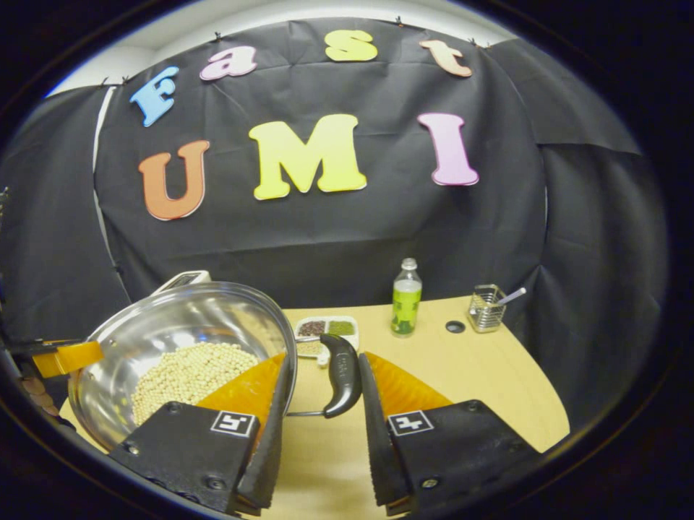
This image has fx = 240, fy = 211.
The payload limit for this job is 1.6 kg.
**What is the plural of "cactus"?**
The plural of "cactus" is "cacti" or "cactuses".

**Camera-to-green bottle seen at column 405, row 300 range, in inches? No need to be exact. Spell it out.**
nineteen inches

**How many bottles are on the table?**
There is one bottle on the table.

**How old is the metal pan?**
The pan's age can't be told from the photo.

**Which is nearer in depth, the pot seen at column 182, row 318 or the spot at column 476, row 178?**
the pot seen at column 182, row 318

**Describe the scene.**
A black gripper with orange parts reaches over a light wooden table, beside a shiny metal pan holding many small pale, round pieces. Further back are a bottle with a green label, a divided tray and a wire holder. Colourful letters hang on a black backdrop behind the table.

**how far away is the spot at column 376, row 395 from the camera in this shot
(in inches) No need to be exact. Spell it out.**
four inches

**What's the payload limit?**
The payload limit is 1.6 kg.

